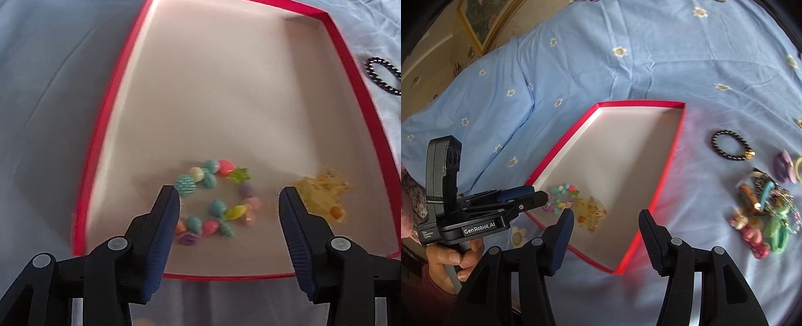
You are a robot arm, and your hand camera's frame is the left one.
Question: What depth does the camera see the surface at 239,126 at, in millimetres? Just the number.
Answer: 197

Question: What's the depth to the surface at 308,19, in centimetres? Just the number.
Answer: 27.6

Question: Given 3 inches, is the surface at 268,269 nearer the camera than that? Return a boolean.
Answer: False

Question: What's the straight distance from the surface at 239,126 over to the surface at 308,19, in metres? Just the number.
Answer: 0.196

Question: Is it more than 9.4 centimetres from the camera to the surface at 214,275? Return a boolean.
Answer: True

